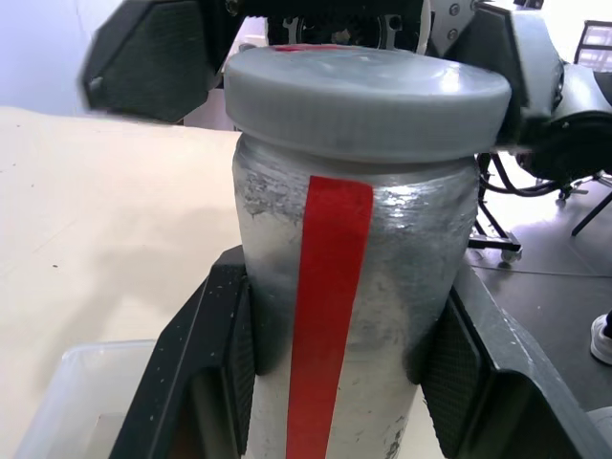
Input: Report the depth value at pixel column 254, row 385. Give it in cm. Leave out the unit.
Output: 8.1
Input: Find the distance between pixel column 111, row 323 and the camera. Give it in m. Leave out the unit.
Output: 0.266
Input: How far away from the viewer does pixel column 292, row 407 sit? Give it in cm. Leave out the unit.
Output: 7.7
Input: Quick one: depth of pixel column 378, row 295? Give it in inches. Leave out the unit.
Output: 2.4
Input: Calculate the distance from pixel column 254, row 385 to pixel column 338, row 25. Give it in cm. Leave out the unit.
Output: 10.8
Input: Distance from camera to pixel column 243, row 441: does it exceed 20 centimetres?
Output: No.
